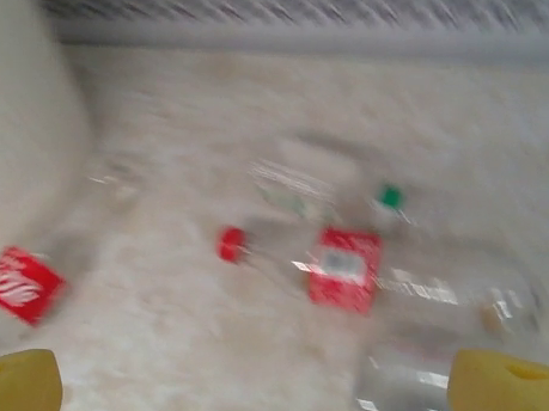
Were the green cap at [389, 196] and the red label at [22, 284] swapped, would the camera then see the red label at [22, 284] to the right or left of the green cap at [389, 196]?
right
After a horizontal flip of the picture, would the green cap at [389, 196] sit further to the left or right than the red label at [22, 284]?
left
